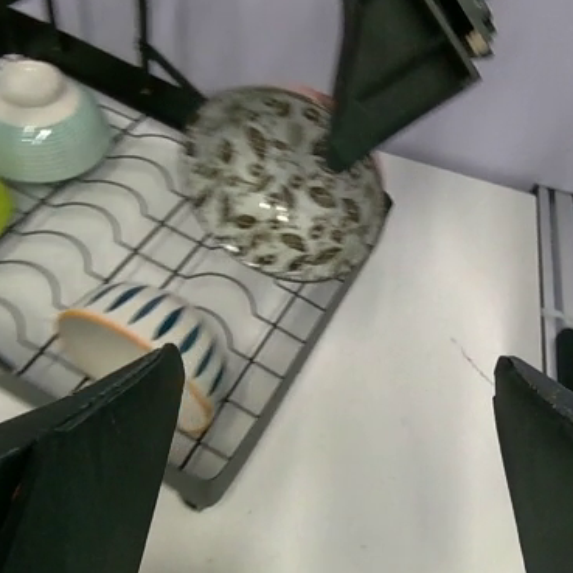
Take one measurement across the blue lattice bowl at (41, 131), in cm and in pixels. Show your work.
Real span ~ 9.7 cm
Opposite edges: (5, 179), (74, 81)
Apparent span = sqrt((74 - 5)**2 + (179 - 81)**2) = 120 px
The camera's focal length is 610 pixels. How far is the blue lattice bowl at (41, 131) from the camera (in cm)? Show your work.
Depth = focal length * real span / apparent span = 610 * 9.7 / 120 = 49.3 cm
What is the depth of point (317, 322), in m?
0.48
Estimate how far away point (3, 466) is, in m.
0.08
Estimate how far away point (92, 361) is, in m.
0.40
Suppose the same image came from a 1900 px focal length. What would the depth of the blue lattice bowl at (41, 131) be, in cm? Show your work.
Depth = focal length * real span / apparent span = 1900 * 9.7 / 120 = 153.6 cm
